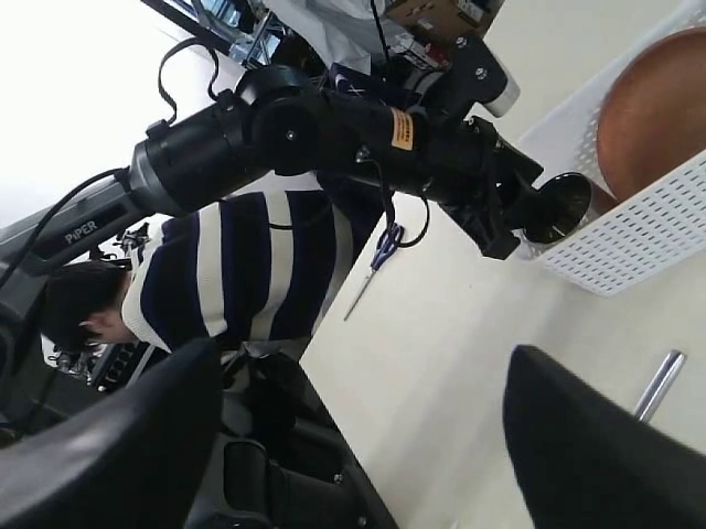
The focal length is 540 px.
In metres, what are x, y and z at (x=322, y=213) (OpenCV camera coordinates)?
(-0.067, -0.067, 1.234)

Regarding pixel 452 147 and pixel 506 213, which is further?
pixel 506 213

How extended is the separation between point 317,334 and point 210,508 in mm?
443

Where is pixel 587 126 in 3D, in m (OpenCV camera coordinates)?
(0.213, -0.106, 0.496)

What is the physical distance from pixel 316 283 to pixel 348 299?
40.4 centimetres

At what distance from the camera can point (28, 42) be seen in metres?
2.69

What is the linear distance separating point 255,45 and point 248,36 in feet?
0.24

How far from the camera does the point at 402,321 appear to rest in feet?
2.33

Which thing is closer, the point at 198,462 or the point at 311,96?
the point at 198,462

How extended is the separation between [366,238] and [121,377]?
1677mm

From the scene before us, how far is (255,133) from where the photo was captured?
375 mm

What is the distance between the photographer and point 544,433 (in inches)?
3.92

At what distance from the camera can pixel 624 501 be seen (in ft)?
0.24

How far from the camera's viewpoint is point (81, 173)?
274.5 centimetres

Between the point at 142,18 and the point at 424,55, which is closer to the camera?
the point at 142,18

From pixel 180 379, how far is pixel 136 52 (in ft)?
10.62

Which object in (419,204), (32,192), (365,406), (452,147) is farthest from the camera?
(32,192)

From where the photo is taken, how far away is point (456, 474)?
1.668 feet

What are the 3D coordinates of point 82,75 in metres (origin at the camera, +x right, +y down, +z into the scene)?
(-1.372, -0.851, 2.792)

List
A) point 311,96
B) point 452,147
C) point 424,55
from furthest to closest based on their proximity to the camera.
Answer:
1. point 424,55
2. point 452,147
3. point 311,96

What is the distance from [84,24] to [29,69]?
14.73 inches

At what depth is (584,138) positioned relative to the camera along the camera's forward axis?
50.3cm

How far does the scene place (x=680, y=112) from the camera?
0.43 meters
